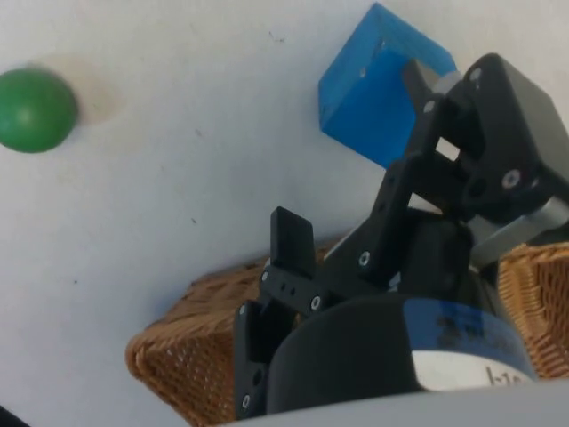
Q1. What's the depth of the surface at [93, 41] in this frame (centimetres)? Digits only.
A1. 28.1

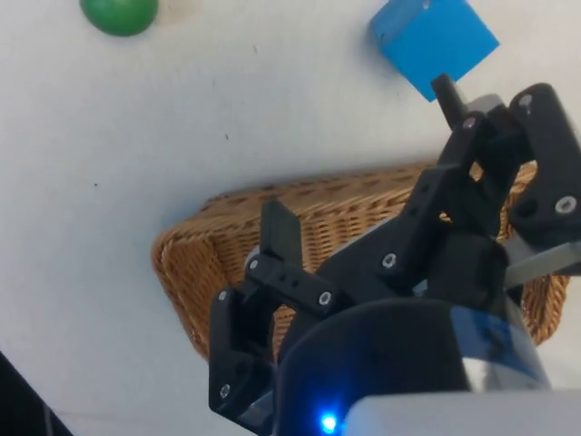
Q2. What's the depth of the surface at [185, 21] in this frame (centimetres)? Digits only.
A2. 35.4

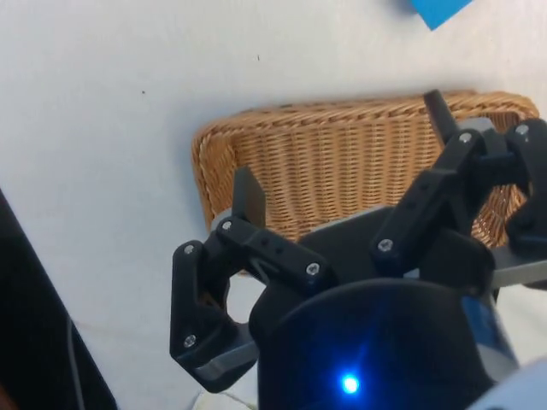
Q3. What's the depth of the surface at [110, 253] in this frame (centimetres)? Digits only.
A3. 61.8

